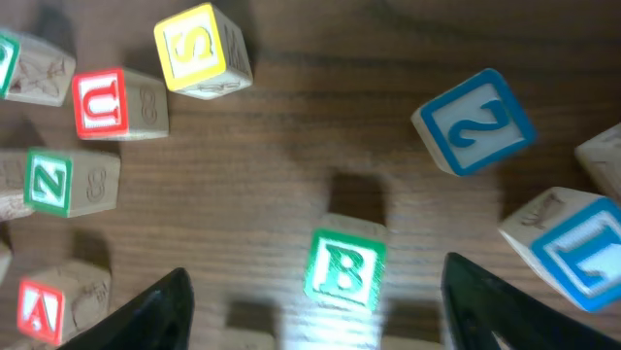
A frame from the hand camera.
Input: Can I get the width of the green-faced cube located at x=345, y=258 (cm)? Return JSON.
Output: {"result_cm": 3}
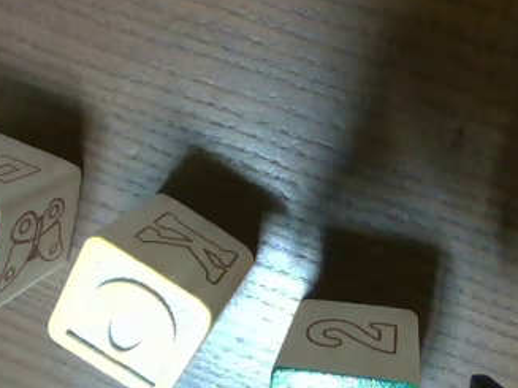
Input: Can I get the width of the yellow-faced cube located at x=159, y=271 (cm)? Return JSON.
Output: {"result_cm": 3}
